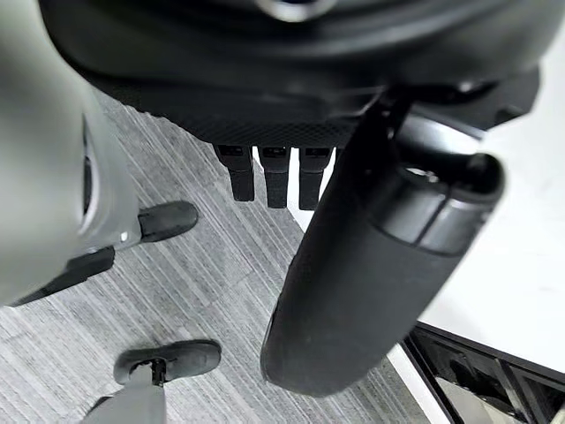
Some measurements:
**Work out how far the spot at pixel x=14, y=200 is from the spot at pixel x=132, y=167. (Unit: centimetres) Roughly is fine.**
About 48 centimetres apart.

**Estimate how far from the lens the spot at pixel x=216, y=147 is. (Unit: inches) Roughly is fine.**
I'd estimate 4 inches.

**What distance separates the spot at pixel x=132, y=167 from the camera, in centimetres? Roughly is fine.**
53 centimetres or so.

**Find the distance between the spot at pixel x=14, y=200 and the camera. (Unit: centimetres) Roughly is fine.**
The camera is 11 centimetres from the spot at pixel x=14, y=200.

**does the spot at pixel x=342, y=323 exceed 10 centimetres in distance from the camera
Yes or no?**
No.

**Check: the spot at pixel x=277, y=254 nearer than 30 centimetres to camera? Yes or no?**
No.

